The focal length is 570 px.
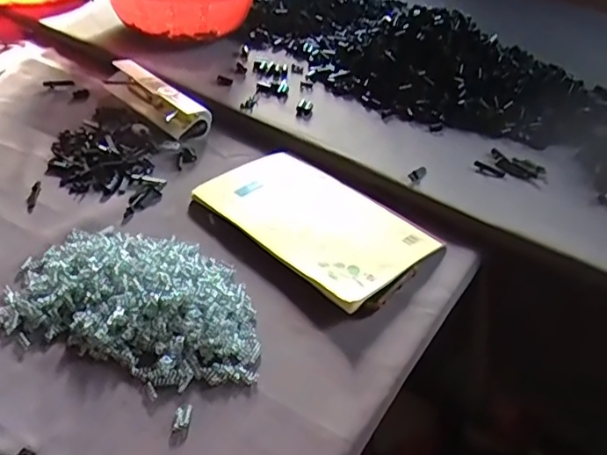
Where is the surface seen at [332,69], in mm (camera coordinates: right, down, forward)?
(40, -217, 777)

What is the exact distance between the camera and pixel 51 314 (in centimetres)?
42.6

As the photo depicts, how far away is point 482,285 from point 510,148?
0.198 m

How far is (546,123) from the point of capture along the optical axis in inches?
28.17

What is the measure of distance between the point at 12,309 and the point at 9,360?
0.147 ft

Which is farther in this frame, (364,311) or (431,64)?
(431,64)

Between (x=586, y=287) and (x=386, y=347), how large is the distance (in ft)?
0.699

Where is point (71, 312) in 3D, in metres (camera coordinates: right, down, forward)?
(-0.173, 0.063, 0.429)

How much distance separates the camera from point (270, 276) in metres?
0.487

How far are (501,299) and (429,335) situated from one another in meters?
0.154

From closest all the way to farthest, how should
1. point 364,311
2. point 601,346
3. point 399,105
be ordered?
point 364,311
point 601,346
point 399,105

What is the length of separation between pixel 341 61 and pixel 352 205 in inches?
11.18

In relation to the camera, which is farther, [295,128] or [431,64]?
[431,64]

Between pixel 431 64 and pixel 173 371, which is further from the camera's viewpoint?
pixel 431 64

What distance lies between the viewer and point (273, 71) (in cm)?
77.3

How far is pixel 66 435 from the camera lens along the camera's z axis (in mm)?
359

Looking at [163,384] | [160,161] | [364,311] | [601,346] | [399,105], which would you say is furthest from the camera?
[399,105]

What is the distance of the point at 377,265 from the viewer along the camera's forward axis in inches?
19.11

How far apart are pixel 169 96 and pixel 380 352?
0.399 meters

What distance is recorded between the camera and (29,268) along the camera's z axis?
465 millimetres

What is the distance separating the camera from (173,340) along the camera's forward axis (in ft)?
1.350

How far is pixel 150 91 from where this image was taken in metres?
0.671

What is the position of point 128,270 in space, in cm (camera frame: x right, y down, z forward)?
(-13.6, 3.4, 44.6)
